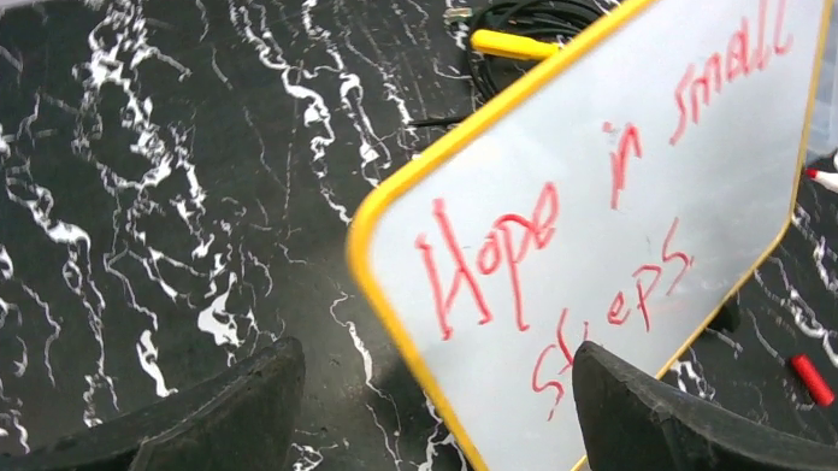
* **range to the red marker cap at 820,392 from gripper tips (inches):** 16.6
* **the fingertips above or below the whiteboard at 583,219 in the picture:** below
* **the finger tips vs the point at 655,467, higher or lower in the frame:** higher
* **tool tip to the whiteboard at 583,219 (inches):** 5.1
